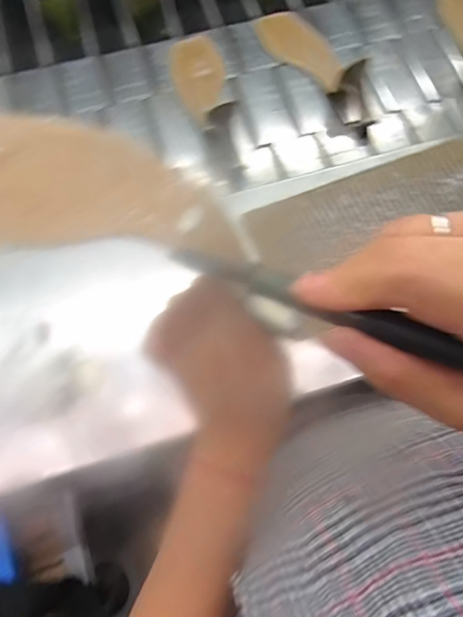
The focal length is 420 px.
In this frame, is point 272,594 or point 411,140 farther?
point 411,140

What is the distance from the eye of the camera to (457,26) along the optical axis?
0.647m

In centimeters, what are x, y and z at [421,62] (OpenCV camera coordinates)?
(28.0, -36.3, 61.3)

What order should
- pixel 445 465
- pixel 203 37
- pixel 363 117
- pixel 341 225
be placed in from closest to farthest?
pixel 445 465 < pixel 341 225 < pixel 363 117 < pixel 203 37

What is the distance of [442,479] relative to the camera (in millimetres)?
212

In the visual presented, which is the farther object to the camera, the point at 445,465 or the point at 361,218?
the point at 361,218

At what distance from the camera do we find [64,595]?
1.459ft

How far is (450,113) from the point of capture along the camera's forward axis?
1.952ft

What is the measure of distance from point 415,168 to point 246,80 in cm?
27.4

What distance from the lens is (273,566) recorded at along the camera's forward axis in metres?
0.218

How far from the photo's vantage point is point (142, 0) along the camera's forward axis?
65.4cm

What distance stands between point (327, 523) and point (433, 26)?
2.447 ft

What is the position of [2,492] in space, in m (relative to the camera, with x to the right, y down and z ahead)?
(-0.215, 0.173, 0.389)

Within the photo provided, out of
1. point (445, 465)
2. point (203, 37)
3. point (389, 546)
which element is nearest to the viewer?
point (389, 546)

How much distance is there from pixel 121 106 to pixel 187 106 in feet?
0.302

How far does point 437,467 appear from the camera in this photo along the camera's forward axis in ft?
0.718

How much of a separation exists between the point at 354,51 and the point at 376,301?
24.02 inches

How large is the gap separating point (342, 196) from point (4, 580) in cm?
54.4

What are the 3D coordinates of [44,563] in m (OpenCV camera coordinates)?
(-0.232, 0.318, 0.517)

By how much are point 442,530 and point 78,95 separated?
2.138 ft

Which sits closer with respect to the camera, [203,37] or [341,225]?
[341,225]

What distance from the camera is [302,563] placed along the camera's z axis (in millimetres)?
212

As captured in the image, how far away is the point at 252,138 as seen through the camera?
0.575 meters
